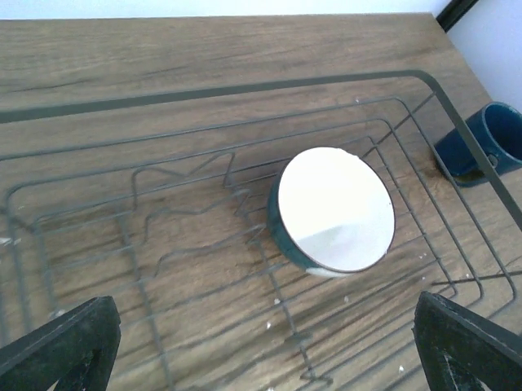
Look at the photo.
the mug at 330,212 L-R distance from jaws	6.1 cm right
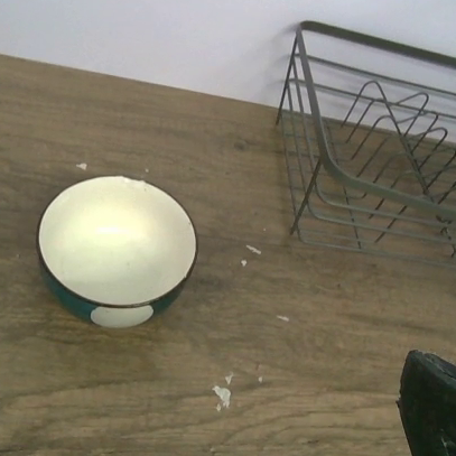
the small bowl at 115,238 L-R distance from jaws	6.4 cm left
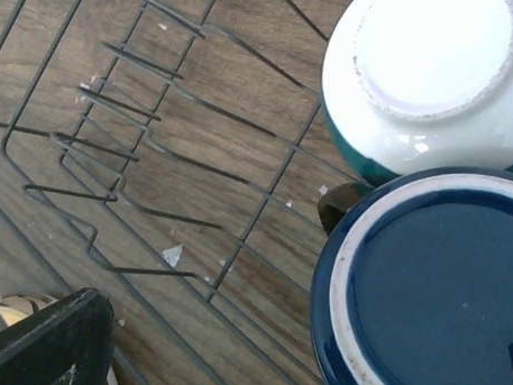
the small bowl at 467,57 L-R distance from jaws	4.8 cm right
